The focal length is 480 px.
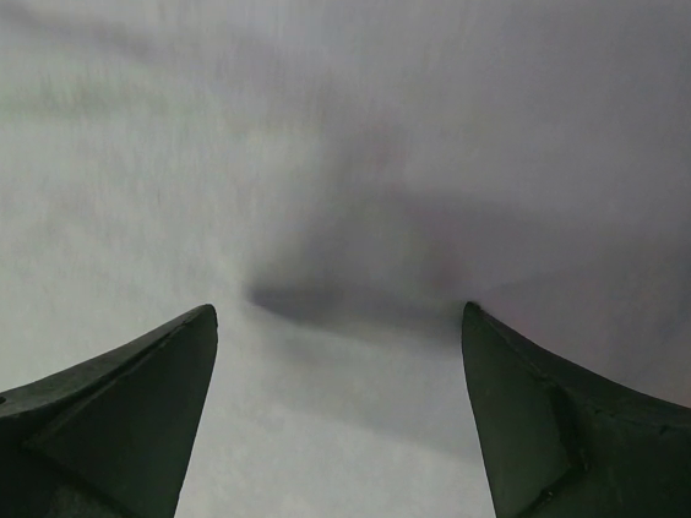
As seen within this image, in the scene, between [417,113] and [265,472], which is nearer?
[417,113]

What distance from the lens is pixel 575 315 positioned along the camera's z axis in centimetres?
14.0

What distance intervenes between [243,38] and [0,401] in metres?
0.10

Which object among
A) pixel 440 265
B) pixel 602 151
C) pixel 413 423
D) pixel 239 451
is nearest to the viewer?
pixel 602 151

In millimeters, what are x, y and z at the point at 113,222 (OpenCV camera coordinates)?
(-79, -13, 165)

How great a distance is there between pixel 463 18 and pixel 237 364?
0.452 feet

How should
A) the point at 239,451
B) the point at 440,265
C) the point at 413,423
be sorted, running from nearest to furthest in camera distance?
1. the point at 440,265
2. the point at 413,423
3. the point at 239,451

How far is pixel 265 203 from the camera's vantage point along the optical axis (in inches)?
5.82

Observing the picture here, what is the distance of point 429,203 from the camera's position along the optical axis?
135 mm

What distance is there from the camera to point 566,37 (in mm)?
108

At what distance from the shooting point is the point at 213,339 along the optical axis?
14.7 centimetres

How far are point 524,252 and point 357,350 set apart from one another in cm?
6.5

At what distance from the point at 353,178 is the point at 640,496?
101 mm

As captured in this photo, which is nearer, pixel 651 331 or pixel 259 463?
pixel 651 331

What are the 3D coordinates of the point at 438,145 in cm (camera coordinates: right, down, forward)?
(2.4, -3.0, 12.7)

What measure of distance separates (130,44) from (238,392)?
0.415 ft

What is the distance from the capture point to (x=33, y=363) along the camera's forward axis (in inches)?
8.38

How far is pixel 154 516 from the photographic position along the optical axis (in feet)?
0.34

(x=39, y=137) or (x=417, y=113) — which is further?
(x=39, y=137)

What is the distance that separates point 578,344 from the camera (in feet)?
0.47

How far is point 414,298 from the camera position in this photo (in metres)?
0.15

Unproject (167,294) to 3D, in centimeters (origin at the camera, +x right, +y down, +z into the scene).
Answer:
(-6.4, 1.3, 17.5)

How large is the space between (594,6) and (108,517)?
0.14 metres
